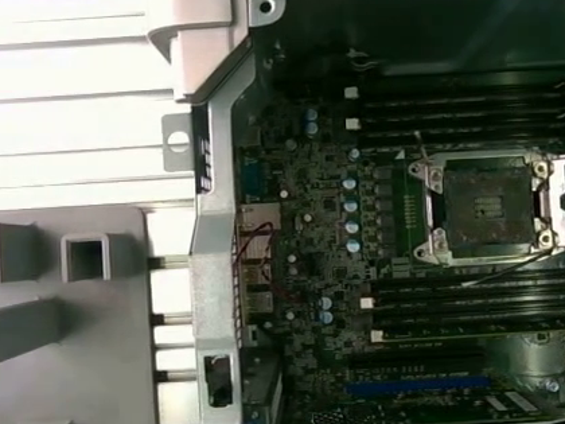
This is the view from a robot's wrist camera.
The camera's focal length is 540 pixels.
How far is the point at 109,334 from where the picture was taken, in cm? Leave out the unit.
37.4

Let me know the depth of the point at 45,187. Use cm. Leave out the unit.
38.7

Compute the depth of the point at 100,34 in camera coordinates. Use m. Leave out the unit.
0.391

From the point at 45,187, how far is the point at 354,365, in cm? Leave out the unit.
24.9

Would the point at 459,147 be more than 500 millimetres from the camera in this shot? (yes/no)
No.

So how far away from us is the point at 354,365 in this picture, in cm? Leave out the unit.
34.4

